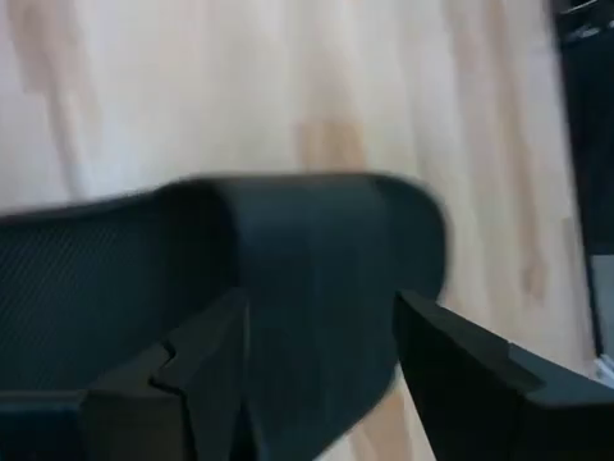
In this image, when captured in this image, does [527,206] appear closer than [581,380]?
No

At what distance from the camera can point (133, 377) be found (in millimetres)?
60

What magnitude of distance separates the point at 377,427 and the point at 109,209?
0.166 meters

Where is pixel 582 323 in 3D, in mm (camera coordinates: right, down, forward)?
(214, 72, 331)

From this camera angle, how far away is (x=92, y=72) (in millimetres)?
145

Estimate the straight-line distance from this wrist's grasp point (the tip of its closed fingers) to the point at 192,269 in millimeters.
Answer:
54

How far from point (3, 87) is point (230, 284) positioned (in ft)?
0.323

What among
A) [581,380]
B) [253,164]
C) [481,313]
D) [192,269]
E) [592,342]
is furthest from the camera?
[592,342]

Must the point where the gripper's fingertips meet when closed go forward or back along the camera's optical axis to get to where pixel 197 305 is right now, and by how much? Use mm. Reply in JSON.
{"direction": "forward", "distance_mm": 31}

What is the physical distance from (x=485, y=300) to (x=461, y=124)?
11.0cm

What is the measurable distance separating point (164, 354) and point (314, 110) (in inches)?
6.10

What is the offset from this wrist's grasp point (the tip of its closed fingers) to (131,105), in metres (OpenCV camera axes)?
(-0.070, -0.067, 0.042)

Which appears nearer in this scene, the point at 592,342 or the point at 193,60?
the point at 193,60

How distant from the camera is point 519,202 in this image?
0.291 metres

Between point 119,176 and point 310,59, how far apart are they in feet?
0.349

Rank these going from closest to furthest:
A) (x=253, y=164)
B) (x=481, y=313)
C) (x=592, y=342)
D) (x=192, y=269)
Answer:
(x=192, y=269)
(x=253, y=164)
(x=481, y=313)
(x=592, y=342)

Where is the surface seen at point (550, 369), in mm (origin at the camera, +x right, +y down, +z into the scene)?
(38, 22, 66)

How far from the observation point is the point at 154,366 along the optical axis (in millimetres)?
63

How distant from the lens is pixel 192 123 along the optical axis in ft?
0.541

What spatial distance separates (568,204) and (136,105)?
32.0cm

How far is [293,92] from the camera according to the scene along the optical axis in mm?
193

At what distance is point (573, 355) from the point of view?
1.053 ft

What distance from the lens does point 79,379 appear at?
12.0 centimetres

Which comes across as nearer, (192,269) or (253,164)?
(192,269)

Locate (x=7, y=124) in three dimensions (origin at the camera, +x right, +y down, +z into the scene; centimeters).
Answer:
(-9.8, -3.5, 13.0)

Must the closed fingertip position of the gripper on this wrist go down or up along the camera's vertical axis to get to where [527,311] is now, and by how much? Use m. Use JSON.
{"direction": "down", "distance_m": 0.036}

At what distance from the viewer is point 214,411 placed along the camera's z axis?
0.072 m
